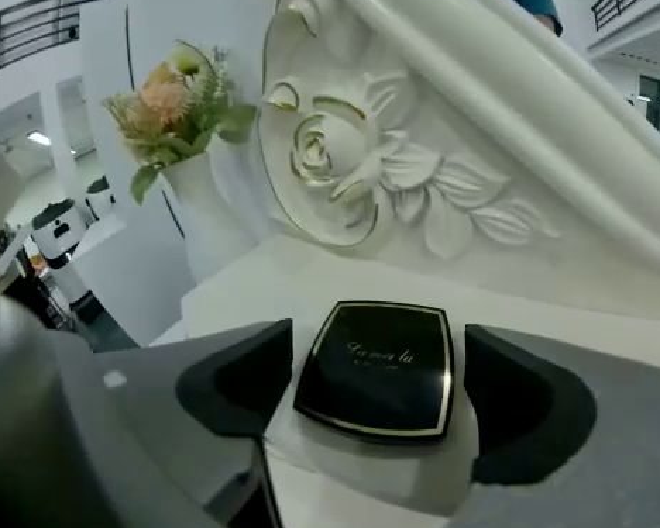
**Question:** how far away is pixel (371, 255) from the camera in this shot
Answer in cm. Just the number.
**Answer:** 16.7

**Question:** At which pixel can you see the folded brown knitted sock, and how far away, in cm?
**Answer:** not in frame

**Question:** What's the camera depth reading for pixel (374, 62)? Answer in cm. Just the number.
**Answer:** 7.5

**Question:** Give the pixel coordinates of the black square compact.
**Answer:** (378, 371)

